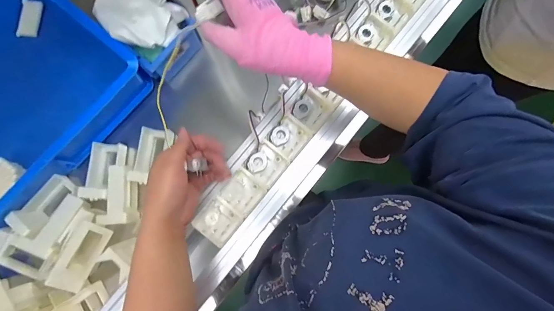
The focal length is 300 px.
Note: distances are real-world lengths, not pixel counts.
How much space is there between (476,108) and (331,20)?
399 mm

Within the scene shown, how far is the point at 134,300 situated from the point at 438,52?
1.124 meters

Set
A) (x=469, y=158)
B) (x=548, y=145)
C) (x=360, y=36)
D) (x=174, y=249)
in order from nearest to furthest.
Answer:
(x=548, y=145) → (x=469, y=158) → (x=174, y=249) → (x=360, y=36)

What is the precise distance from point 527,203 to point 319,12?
1.656 feet

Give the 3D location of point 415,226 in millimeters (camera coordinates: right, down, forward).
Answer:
(109, 56, 235)

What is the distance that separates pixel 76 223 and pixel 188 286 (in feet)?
0.907

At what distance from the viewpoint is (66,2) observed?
0.523m

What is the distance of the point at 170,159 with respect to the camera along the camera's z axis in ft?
1.050

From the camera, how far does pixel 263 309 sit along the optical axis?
10.37 inches

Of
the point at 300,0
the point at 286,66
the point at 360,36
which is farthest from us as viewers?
the point at 300,0

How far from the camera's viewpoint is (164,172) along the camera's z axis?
0.314 m

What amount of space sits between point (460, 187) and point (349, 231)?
97 mm

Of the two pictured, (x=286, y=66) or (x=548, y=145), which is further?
(x=286, y=66)

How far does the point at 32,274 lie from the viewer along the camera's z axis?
0.502 m

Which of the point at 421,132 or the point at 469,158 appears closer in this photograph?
the point at 469,158

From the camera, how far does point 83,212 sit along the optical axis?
49.4 cm

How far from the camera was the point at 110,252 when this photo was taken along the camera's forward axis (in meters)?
0.437

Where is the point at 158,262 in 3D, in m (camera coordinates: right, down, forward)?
(-0.125, 0.113, 0.313)

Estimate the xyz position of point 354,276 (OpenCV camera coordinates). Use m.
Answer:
(0.063, 0.098, 0.241)

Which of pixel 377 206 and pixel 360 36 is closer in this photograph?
pixel 377 206

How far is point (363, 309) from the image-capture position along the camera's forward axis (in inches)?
8.73

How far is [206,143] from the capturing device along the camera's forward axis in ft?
1.170

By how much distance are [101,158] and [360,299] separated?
51.7 centimetres
